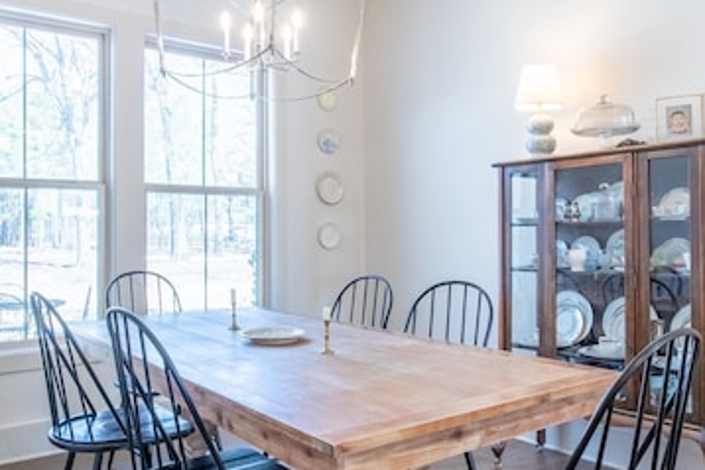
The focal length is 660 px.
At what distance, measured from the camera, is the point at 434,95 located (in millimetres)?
4297

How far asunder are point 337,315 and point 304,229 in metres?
0.64

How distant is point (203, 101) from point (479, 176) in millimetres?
1786

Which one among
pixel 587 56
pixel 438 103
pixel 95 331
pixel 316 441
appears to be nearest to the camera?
pixel 316 441

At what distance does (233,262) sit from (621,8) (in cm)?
266

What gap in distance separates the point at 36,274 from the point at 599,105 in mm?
3020

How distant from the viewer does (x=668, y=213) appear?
2.80 metres

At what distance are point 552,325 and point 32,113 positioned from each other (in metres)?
2.93

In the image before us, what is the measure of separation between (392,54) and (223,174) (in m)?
1.47

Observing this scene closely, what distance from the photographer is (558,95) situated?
11.5 feet

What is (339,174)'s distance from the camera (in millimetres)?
4744

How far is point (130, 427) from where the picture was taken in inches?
73.2

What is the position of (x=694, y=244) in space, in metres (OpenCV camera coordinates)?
(1.35, 0.04, 2.67)

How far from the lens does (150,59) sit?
389 cm

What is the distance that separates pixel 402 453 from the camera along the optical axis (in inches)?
57.2

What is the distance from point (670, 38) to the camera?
3128 mm

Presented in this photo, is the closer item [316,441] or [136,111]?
[316,441]

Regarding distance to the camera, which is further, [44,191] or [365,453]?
[44,191]

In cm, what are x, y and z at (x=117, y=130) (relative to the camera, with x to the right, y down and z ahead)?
(-134, -59, 370)

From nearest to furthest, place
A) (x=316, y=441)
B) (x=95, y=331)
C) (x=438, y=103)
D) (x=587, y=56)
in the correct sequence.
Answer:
(x=316, y=441)
(x=95, y=331)
(x=587, y=56)
(x=438, y=103)

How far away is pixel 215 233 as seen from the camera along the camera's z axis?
4.20 meters

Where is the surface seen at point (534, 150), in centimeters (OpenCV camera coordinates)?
(91, -43, 335)

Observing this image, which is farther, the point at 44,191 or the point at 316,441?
the point at 44,191
